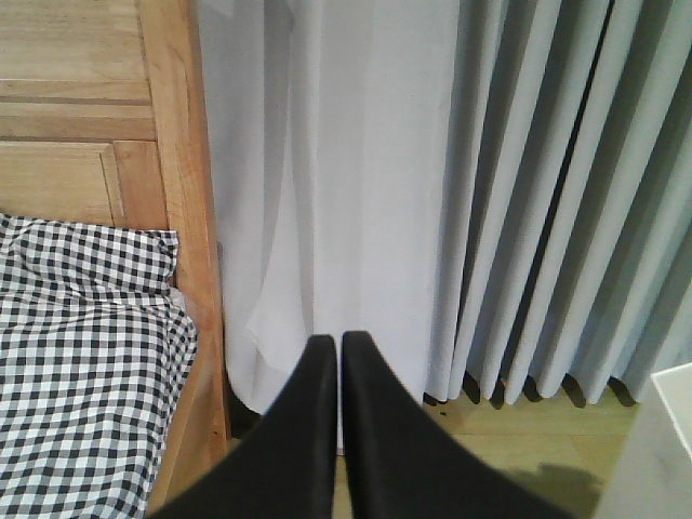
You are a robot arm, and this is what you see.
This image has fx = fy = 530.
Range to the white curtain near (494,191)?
1.038m
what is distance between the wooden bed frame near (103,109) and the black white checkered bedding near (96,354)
0.339m
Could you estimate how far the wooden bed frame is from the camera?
0.760m
